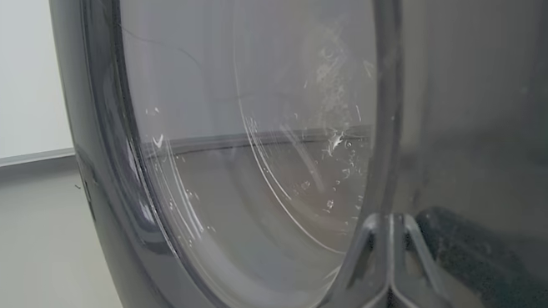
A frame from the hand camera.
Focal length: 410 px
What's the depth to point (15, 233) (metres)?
Around 0.908 metres.
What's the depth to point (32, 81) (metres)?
Around 1.000 metres.
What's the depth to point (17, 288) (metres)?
Around 0.744 metres.
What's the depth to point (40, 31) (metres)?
Around 0.991 metres.
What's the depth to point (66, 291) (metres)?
Around 0.743 metres.
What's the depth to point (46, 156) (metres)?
Around 1.047 metres.
